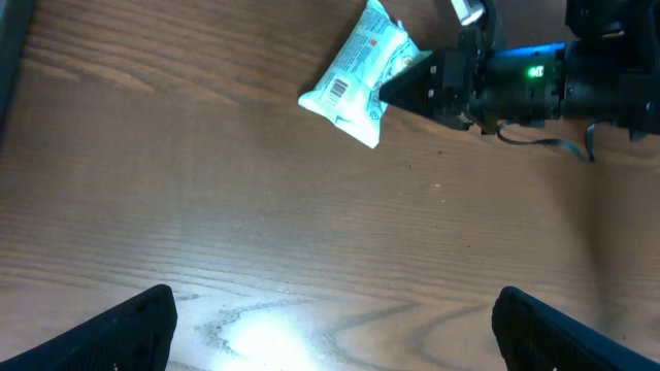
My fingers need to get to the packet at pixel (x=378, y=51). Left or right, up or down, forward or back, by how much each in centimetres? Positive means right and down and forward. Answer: [4, -5, 27]
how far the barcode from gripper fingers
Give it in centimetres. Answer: 25
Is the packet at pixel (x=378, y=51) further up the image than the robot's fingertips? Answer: yes
